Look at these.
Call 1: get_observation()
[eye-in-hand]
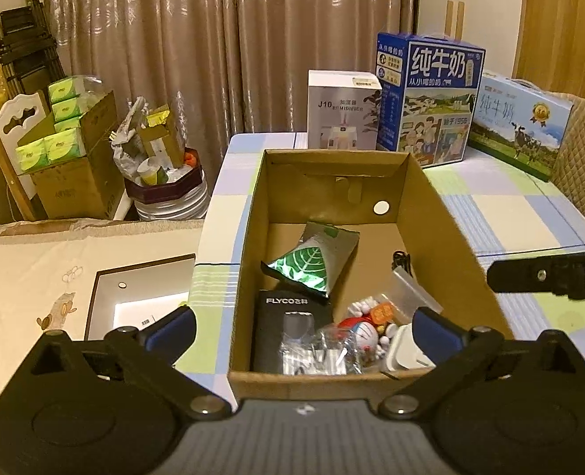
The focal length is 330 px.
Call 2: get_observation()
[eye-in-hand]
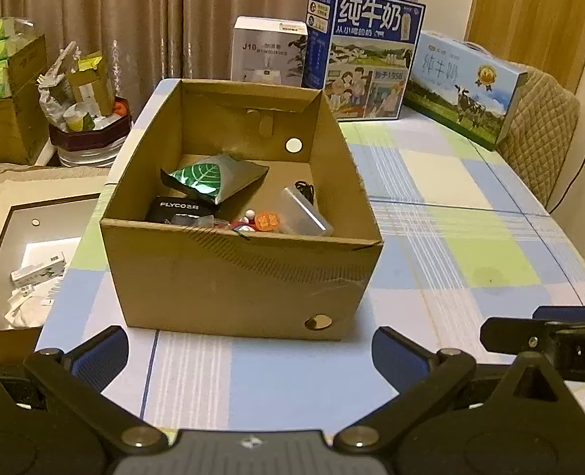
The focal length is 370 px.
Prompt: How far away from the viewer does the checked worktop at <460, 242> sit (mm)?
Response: Looks like 512 millimeters.

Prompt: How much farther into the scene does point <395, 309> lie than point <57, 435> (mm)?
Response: By about 352 millimeters.

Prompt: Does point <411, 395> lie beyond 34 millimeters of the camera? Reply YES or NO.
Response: YES.

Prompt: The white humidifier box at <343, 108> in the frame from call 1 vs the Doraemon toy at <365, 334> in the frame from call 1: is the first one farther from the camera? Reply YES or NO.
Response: YES.

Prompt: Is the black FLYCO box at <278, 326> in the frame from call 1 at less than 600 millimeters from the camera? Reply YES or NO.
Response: YES.

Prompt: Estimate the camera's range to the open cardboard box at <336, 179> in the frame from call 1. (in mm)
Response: Estimated at 472 millimeters.

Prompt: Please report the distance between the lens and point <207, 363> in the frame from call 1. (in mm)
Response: Its depth is about 339 millimeters.

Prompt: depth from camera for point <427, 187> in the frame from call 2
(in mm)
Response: I'd say 612 millimeters.

